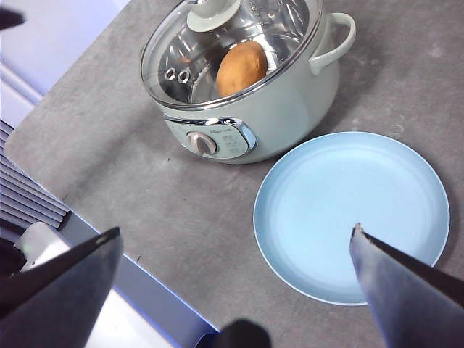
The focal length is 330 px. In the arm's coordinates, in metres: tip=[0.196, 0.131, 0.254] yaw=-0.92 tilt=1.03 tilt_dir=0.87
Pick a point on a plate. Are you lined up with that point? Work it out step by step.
Plate: pixel (341, 180)
Where the gripper would land, going straight down: (319, 337)
Offset right in the picture ~ 0.051 m
Offset up in the picture ~ 0.163 m
Picture right, in the arm's axes = (cos(yaw), sin(yaw)) = (cos(-0.92), sin(-0.92)) = (0.606, -0.796)
Picture up, in the arm's axes = (-sin(yaw), cos(yaw)) = (0.796, 0.606)
Move = offset right * picture right + offset up * picture up = 0.051 * (0.606, -0.796) + 0.163 * (0.796, 0.606) = (0.161, 0.058) m
Target = tip + move = (0.196, 0.131) + (0.161, 0.058) = (0.357, 0.189) m
Length of the move = sqrt(0.161**2 + 0.058**2) = 0.171 m
Lined up (within 0.02 m)? 0.171 >= 0.02, so no
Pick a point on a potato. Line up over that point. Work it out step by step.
Potato: pixel (243, 65)
Where the gripper would land, going straight down: (319, 337)
Offset right in the picture ~ -0.037 m
Offset up in the picture ~ 0.293 m
Picture right, in the arm's axes = (cos(yaw), sin(yaw)) = (cos(-0.92), sin(-0.92)) = (0.606, -0.796)
Picture up, in the arm's axes = (-sin(yaw), cos(yaw)) = (0.796, 0.606)
Move = offset right * picture right + offset up * picture up = -0.037 * (0.606, -0.796) + 0.293 * (0.796, 0.606) = (0.211, 0.207) m
Target = tip + move = (0.196, 0.131) + (0.211, 0.207) = (0.407, 0.338) m
Length of the move = sqrt(0.211**2 + 0.207**2) = 0.296 m
Lined up already (within 0.02 m)? 0.296 >= 0.02, so no
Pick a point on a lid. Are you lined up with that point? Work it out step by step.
Lid: pixel (183, 57)
Where the gripper would land, going straight down: (319, 337)
Offset right in the picture ~ -0.126 m
Offset up in the picture ~ 0.345 m
Picture right, in the arm's axes = (cos(yaw), sin(yaw)) = (cos(-0.92), sin(-0.92)) = (0.606, -0.796)
Picture up, in the arm's axes = (-sin(yaw), cos(yaw)) = (0.796, 0.606)
Move = offset right * picture right + offset up * picture up = -0.126 * (0.606, -0.796) + 0.345 * (0.796, 0.606) = (0.198, 0.309) m
Target = tip + move = (0.196, 0.131) + (0.198, 0.309) = (0.394, 0.440) m
Length of the move = sqrt(0.198**2 + 0.309**2) = 0.367 m
Lined up (within 0.02 m)? 0.367 >= 0.02, so no
